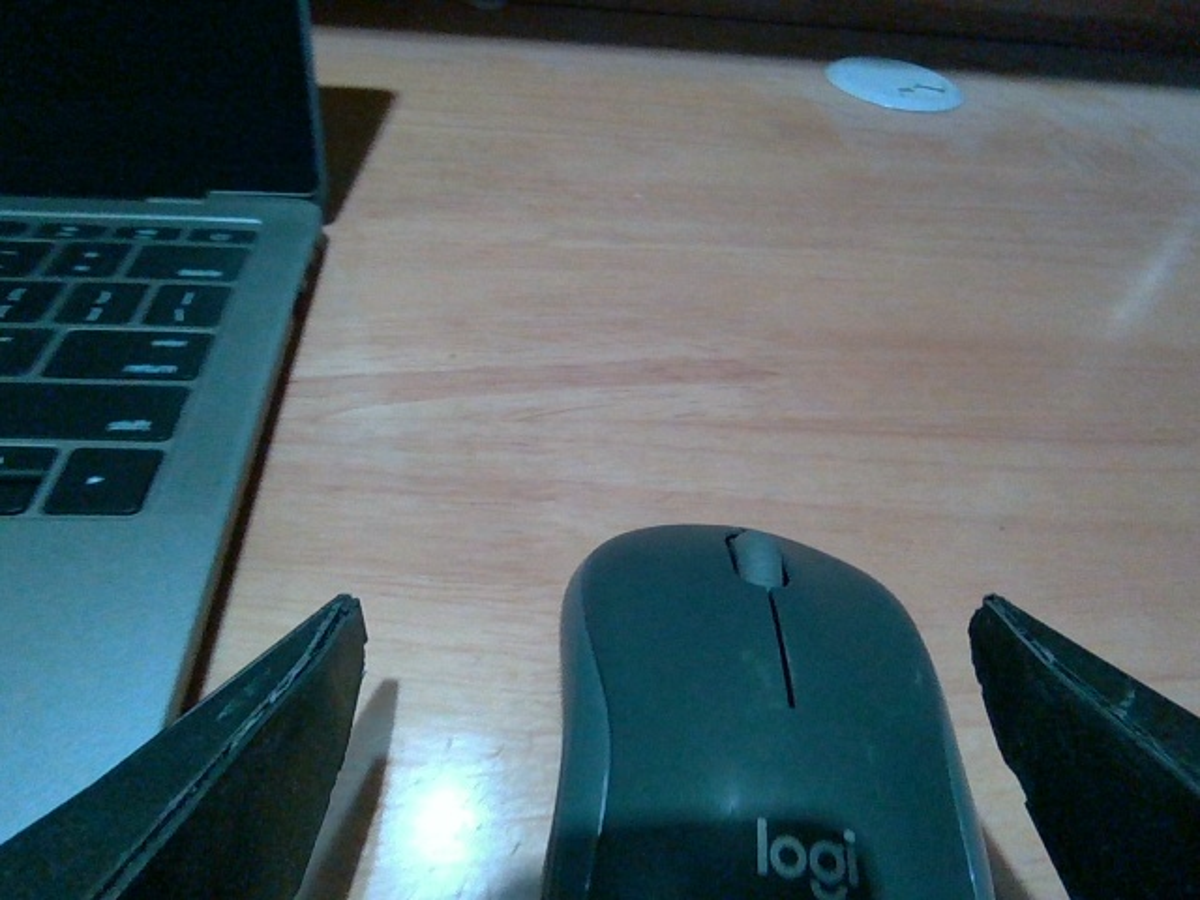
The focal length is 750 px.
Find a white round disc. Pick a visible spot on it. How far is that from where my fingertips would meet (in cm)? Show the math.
Where the fingertips would meet: pixel (659, 627), depth ≈ 10.0 cm
White round disc: pixel (893, 85), depth ≈ 37.2 cm
Forward = object depth − fingertip depth = 37.2 − 10.0 = 27.2 cm
Right of the fingertips ≈ 13.9 cm
Down from the fingertips ≈ -21.0 cm
Straight-line distance = √(forward² + right² + down²) = √(27.2² + 13.9² + (-21.0)²) = 37.1 cm
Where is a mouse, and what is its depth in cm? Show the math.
Location: (760, 724)
Opposite edges: (563, 712), (947, 712)
Span in the image = 947 − 563 = 384 px
Real span ≈ 5.0 cm
Distance from the camera = focal length × real span / span in the image = 750 × 5.0 / 384 = 9.8 cm
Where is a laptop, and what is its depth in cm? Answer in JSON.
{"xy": [113, 377], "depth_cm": 15.7}
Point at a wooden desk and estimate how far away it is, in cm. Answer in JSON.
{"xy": [752, 338], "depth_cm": 21.1}
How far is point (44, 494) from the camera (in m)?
0.133
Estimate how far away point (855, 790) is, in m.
0.085
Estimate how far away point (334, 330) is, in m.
0.195
